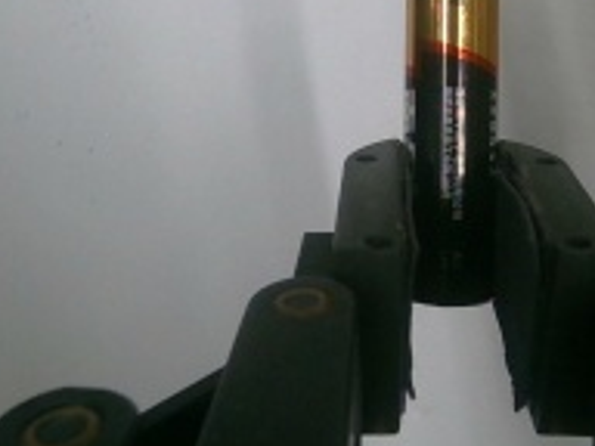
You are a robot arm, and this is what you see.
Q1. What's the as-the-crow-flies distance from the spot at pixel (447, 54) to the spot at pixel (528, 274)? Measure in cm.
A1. 3.0cm

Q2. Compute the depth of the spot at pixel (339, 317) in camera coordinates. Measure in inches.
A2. 2.8in

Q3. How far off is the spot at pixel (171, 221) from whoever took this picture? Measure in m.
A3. 0.187m

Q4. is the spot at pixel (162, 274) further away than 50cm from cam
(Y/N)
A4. N

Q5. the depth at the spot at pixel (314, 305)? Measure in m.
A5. 0.073m

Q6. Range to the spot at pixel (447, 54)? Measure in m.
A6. 0.085m

